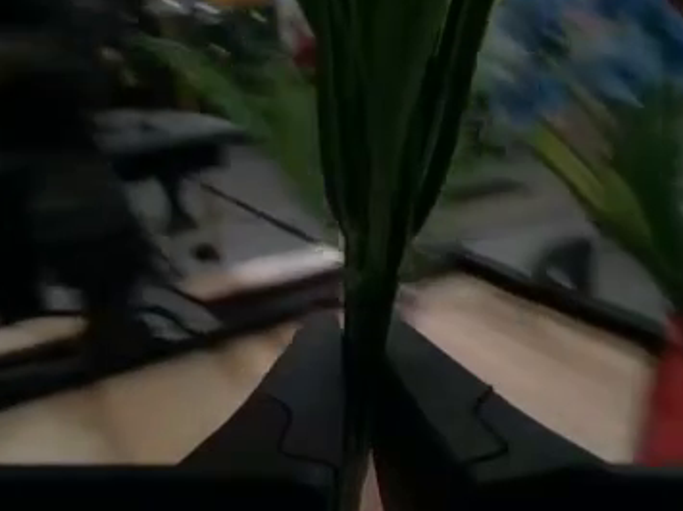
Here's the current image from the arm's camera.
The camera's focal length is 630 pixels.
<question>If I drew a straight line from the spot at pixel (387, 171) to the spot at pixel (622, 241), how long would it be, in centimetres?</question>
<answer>29.0 cm</answer>
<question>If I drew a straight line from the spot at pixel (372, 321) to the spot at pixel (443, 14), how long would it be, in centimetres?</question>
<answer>4.3 cm</answer>
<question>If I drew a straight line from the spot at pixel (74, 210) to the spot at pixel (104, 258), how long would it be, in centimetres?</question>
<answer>4.9 cm</answer>
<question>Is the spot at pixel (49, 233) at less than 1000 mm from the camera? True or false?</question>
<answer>true</answer>
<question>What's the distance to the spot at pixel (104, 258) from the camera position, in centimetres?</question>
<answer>The depth is 49.8 cm.</answer>
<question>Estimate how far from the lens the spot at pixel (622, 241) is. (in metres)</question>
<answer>The camera is 0.337 m from the spot at pixel (622, 241).</answer>
